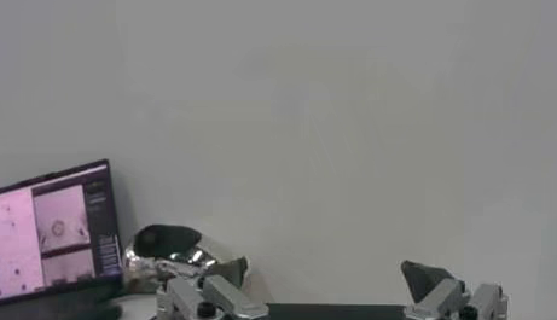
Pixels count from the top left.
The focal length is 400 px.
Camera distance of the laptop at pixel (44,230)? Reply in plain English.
The distance between the lens and the laptop at pixel (44,230) is 32.6 inches.
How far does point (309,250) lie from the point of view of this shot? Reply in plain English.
Point (309,250) appears at a camera distance of 27.8 inches.
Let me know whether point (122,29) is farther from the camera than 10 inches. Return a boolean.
true
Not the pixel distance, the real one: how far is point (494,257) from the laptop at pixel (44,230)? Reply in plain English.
A straight line from point (494,257) to the laptop at pixel (44,230) would be 33.5 inches long.
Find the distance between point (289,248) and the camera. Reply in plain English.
Point (289,248) lies at roughly 28.3 inches from the camera.
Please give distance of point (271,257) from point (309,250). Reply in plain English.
Measured point to point, point (271,257) and point (309,250) are 2.9 inches apart.
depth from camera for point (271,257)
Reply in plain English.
In this image, the depth of point (271,257) is roughly 28.6 inches.
